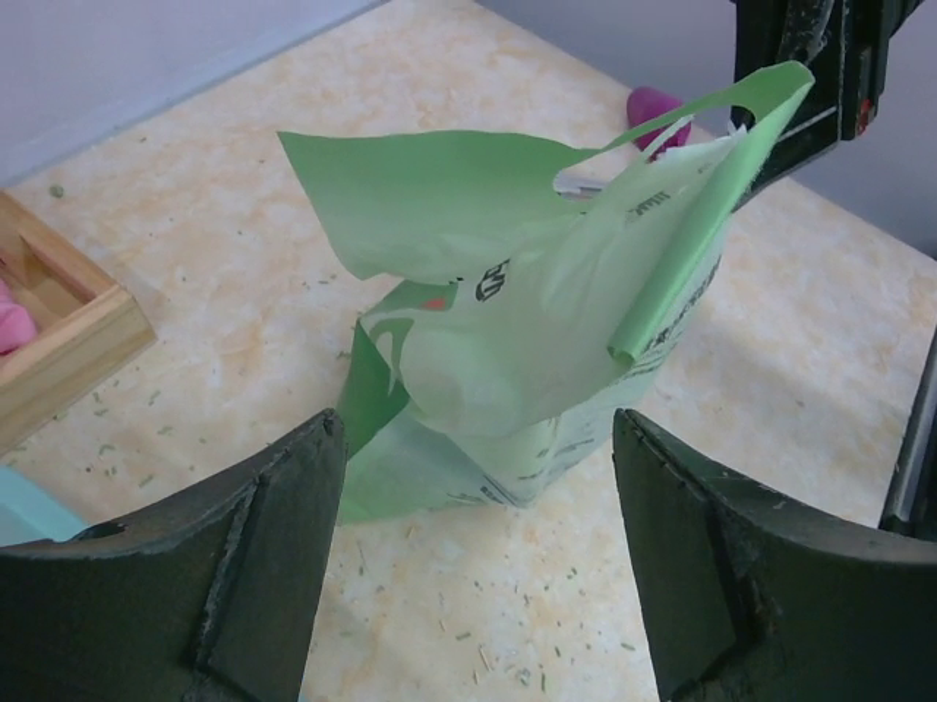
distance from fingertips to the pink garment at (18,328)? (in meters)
Something like 0.365 m.
